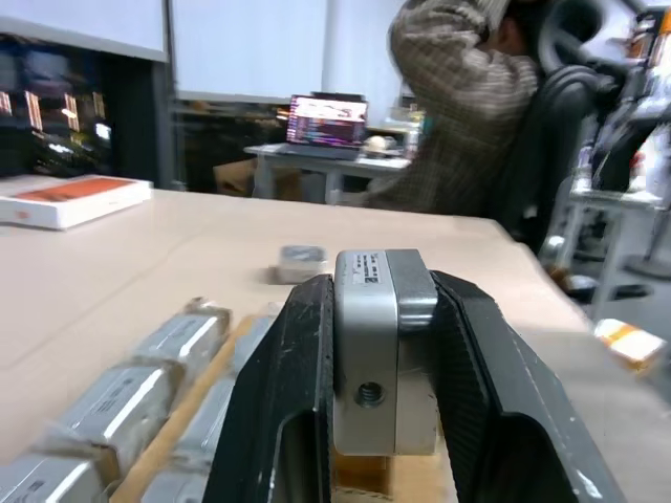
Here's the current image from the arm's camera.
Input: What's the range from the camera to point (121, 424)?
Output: 14.5 centimetres
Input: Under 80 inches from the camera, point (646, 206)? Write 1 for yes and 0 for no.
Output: 1
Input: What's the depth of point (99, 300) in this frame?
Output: 32.0 centimetres
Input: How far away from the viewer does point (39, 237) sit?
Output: 44.2 centimetres
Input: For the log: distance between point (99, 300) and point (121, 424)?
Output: 20.7 centimetres
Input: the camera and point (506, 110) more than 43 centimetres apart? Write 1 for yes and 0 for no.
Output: 1
